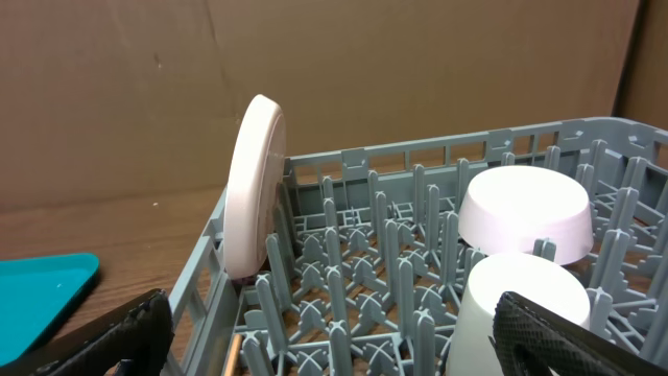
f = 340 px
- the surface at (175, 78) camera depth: 55 cm.
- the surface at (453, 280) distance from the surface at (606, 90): 51 cm.
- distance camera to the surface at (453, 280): 32 cm.
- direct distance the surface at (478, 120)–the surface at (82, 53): 66 cm.
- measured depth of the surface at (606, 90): 57 cm.
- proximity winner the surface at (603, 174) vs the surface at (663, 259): The surface at (663, 259).
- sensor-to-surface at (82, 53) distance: 53 cm.
